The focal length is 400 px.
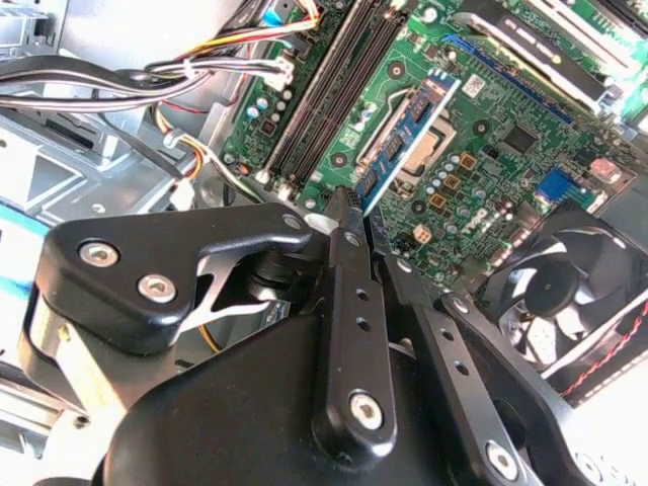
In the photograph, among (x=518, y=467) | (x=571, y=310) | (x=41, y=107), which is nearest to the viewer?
(x=518, y=467)

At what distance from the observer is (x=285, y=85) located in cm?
27.6

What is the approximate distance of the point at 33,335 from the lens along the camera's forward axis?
0.082m

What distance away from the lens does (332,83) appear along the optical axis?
277 millimetres

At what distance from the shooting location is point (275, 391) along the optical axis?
7.0 centimetres

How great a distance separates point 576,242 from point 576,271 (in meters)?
0.023

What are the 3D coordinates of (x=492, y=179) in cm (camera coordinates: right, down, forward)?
(13.2, -4.7, 31.0)

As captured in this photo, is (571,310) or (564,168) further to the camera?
(564,168)

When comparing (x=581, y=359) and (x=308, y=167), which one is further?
(x=308, y=167)

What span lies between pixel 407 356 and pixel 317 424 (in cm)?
3.4

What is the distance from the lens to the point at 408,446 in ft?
0.231

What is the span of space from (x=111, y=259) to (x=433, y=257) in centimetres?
30.2

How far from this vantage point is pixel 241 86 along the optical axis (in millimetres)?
293

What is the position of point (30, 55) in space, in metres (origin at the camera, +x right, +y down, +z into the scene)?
(-0.209, -0.132, 0.284)

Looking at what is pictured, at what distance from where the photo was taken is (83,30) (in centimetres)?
28.7

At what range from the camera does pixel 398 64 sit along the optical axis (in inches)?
10.70

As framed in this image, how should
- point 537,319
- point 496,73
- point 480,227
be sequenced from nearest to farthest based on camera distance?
point 537,319, point 496,73, point 480,227

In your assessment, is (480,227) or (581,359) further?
(480,227)

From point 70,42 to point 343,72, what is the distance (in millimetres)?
203

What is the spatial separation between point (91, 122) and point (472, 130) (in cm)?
26.0

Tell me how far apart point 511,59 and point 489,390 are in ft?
0.572

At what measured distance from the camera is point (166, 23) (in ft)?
0.926

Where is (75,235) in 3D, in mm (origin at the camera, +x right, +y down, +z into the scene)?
(-48, -1, 77)
